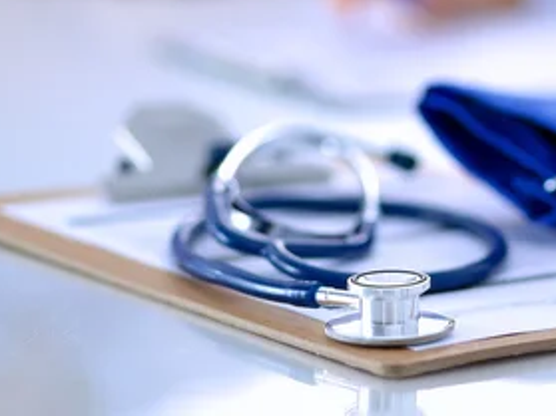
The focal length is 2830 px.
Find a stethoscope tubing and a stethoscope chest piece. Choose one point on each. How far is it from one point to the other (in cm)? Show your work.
Stethoscope tubing: pixel (317, 247), depth ≈ 104.7 cm
Stethoscope chest piece: pixel (389, 313), depth ≈ 95.4 cm
Gap in the image plane ≈ 3.5 cm
Depth gap = 104.7 − 95.4 = 9.3 cm
Straight-line distance = √(gap in the image plane² + depth gap²) = √(3.5² + 9.3²) = 9.9 cm
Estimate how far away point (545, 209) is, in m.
1.114
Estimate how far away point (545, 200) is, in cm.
110.7
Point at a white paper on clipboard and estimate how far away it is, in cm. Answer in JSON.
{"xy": [499, 303], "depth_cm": 101.3}
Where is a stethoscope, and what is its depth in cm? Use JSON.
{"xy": [307, 247], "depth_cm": 104.6}
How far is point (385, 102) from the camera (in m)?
1.498
